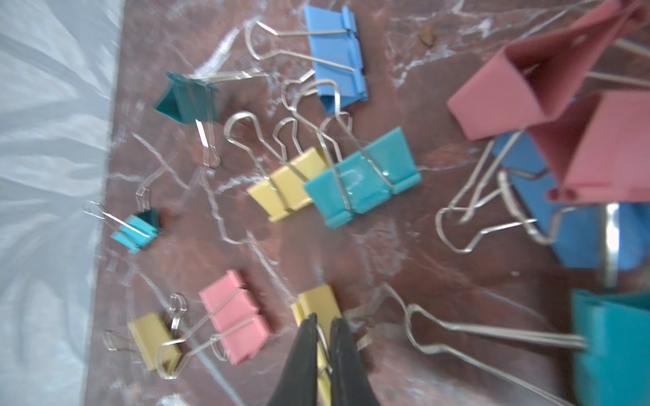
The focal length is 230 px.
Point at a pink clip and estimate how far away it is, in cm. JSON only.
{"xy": [520, 92], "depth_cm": 5.7}
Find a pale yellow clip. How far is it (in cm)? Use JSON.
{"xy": [317, 300], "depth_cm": 12.1}
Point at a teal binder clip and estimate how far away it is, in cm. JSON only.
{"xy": [377, 172], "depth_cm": 10.5}
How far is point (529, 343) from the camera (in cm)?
8.7
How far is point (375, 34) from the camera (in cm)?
12.8
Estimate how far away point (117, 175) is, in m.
0.292
